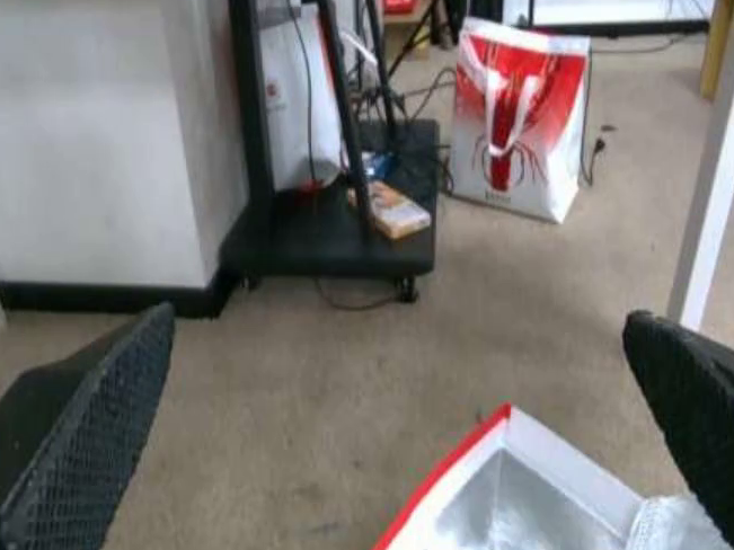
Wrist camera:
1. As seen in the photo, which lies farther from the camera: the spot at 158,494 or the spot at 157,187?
The spot at 157,187.
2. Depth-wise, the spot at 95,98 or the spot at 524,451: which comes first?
The spot at 524,451.
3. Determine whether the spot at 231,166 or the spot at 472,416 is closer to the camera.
The spot at 472,416.
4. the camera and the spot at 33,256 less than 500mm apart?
No.
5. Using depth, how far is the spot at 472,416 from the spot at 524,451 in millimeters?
464mm.
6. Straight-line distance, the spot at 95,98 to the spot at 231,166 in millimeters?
276mm.
